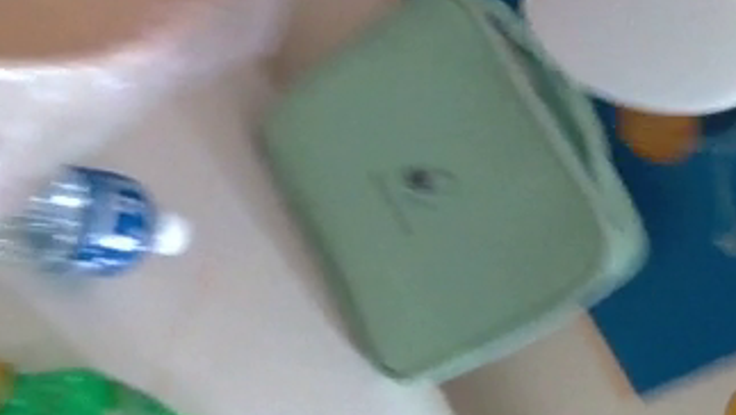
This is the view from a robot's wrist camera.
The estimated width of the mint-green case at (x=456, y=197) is 243 mm.
